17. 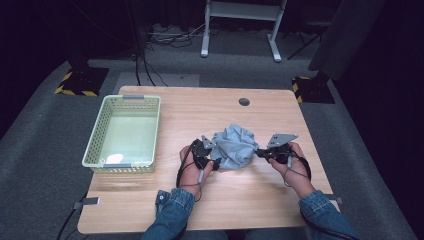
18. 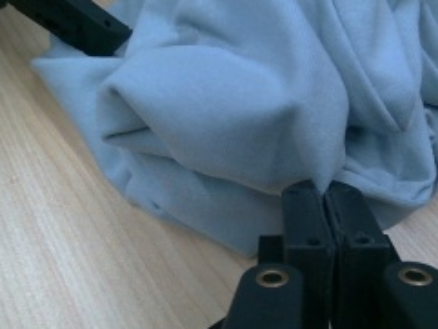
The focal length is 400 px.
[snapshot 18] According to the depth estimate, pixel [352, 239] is 7.4 centimeters from the camera.
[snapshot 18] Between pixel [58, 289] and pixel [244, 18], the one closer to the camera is pixel [244, 18].
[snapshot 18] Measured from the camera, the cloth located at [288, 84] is 8.8 centimeters away.
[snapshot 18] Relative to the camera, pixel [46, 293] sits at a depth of 14.2 centimeters.
